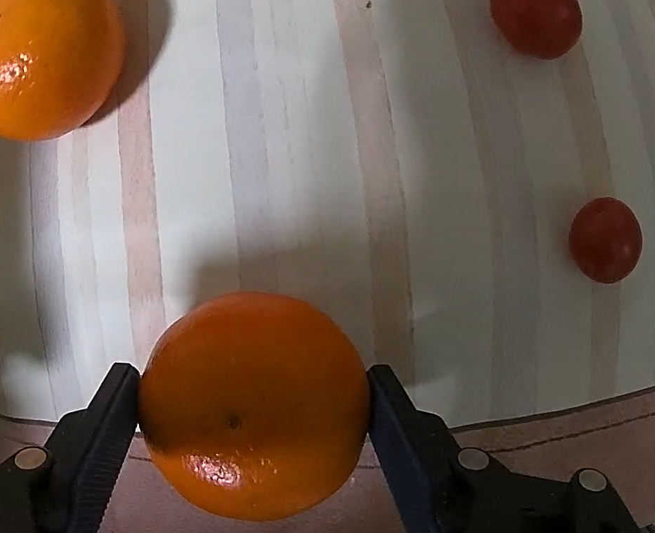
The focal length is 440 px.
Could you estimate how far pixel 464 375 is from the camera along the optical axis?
0.137 metres

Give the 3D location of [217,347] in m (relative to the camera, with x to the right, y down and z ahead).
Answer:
(-0.024, 0.018, 0.094)

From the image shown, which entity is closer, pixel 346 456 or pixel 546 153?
pixel 346 456

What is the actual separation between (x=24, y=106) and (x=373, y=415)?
0.130 meters

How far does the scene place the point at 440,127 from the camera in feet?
0.436

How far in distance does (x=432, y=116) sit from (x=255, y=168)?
0.195 feet

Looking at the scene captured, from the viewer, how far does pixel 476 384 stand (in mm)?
137

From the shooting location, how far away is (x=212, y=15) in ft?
0.441

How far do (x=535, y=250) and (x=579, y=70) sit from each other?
0.226ft

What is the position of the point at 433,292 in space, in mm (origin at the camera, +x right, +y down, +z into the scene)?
(34, 8, 136)

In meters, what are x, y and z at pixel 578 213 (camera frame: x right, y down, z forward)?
(0.081, -0.016, 0.122)

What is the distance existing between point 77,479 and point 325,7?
0.152 metres

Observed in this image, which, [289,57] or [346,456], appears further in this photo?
[289,57]

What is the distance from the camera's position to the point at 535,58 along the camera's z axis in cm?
12.9

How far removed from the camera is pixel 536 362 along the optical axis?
135mm

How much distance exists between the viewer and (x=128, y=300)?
0.142 metres

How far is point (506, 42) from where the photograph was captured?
130 millimetres

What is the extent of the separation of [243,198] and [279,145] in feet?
0.067

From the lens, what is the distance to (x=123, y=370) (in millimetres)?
97

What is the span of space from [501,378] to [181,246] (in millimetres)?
116
